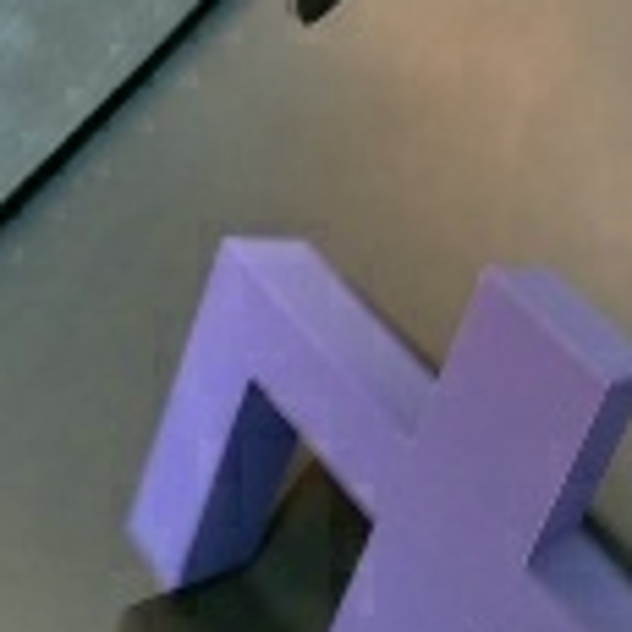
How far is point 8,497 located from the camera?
0.946 ft

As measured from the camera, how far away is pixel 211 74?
34.5 centimetres

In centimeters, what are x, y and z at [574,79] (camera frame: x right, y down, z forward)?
(9.4, -6.5, 30.2)

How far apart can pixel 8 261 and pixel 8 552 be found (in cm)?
8.7

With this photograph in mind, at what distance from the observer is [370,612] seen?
0.185 meters

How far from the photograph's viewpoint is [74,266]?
0.321 metres

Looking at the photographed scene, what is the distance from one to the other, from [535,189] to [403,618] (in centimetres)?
14.5

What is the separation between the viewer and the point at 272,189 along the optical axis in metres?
0.315

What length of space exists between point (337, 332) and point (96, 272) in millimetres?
143

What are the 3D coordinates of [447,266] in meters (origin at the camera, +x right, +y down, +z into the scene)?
(0.044, -0.012, 0.283)

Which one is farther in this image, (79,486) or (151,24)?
(151,24)

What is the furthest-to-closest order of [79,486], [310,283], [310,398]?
[79,486] > [310,283] > [310,398]

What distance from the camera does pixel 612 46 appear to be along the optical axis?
0.998 feet

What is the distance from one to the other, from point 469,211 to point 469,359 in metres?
0.128

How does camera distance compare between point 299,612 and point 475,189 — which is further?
point 475,189

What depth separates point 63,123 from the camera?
335 mm

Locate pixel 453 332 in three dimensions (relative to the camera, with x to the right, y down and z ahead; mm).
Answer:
(44, 4, 272)

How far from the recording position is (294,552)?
247 millimetres

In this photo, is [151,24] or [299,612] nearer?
[299,612]

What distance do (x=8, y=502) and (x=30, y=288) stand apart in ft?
0.205

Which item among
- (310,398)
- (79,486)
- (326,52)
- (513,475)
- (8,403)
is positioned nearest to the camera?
(513,475)

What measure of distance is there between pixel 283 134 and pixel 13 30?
3.99 inches

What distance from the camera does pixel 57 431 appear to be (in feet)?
0.964
